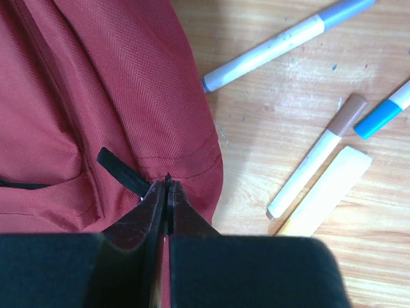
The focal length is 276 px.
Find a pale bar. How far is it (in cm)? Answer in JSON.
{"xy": [328, 188], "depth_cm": 22.2}
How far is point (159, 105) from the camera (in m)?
0.150
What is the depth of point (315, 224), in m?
0.234
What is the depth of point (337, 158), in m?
0.217
